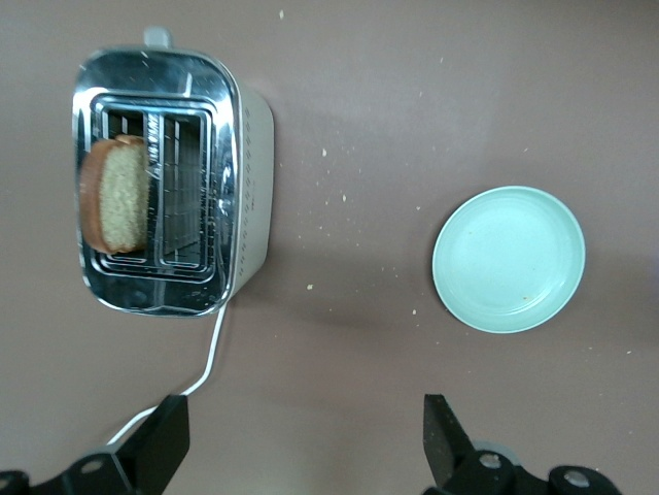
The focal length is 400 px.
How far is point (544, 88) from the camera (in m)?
0.500
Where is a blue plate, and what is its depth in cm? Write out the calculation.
Location: (509, 257)
Endpoints: (432, 259), (584, 259)
Span in pixels = 584 - 432 = 152 px
Actual span ≈ 19.8 cm
Distance = focal length × actual span / span in pixels = 400 × 19.8 / 152 = 52.1 cm
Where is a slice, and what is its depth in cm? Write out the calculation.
Location: (113, 170)
Endpoints: (114, 139), (114, 253)
Span in pixels = 253 - 139 = 114 px
Actual span ≈ 9.8 cm
Distance = focal length × actual span / span in pixels = 400 × 9.8 / 114 = 34.4 cm
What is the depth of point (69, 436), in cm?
62.4
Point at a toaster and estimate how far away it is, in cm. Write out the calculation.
Location: (204, 126)
Endpoints: (173, 47), (173, 315)
Span in pixels = 315 - 47 = 268 px
Actual span ≈ 24.1 cm
Distance = focal length × actual span / span in pixels = 400 × 24.1 / 268 = 36.0 cm
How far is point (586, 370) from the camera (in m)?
0.569
